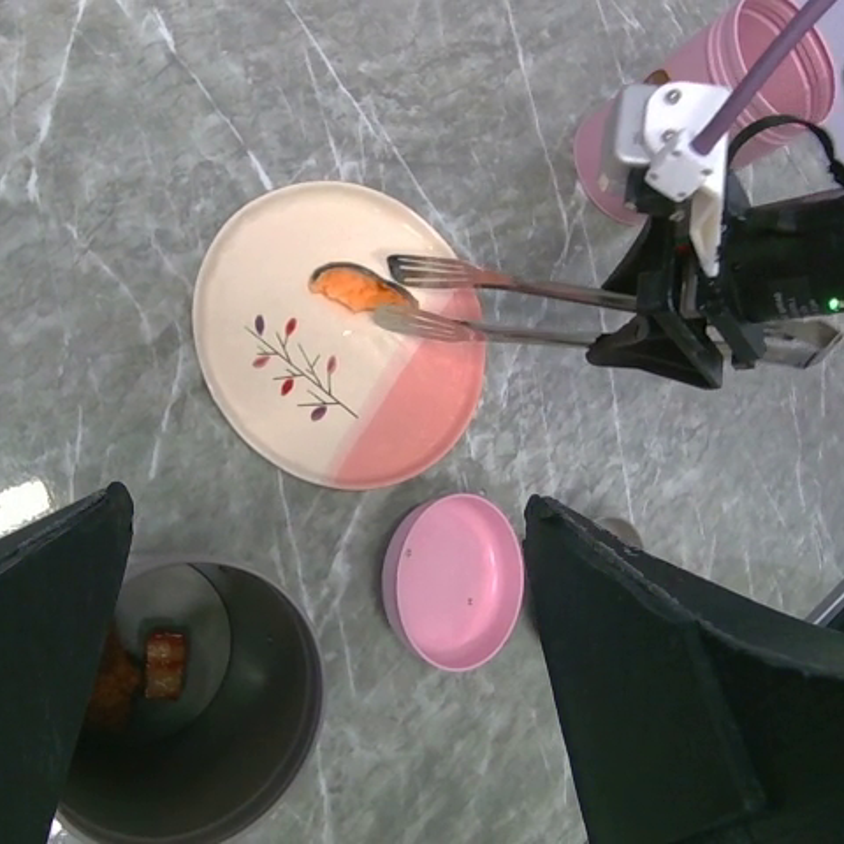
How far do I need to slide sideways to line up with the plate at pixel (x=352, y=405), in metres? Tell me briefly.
Something like 0.003 m right.
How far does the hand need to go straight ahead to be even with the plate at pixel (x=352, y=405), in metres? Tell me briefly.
About 0.219 m along the axis.
